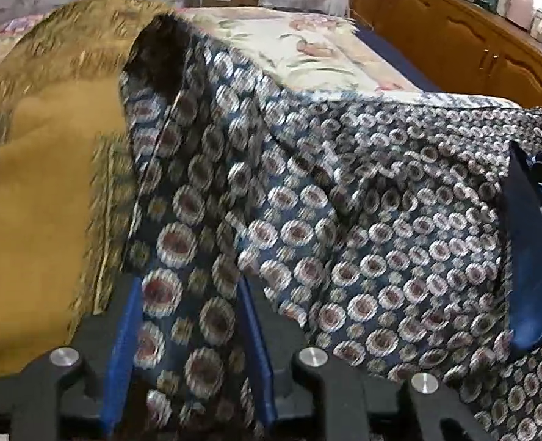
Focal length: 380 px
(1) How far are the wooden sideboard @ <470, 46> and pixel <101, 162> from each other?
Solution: about 174.4 cm
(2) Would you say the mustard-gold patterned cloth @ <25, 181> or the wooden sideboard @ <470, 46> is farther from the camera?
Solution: the wooden sideboard
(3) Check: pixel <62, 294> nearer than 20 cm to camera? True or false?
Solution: true
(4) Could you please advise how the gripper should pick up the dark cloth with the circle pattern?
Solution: Please pinch a raised fold gently and lift slowly so the fabric doesn't snag or pull.
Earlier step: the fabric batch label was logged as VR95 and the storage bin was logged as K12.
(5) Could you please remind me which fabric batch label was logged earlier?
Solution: The fabric batch label logged earlier was VR95.
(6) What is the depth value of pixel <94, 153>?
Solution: about 15.5 cm
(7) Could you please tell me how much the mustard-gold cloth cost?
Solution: I'm sorry, but the price of the cloth can't be determined from the photo.
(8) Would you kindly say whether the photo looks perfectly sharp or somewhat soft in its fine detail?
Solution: The photo looks somewhat soft, with the fine detail of the patterns a little smeared.
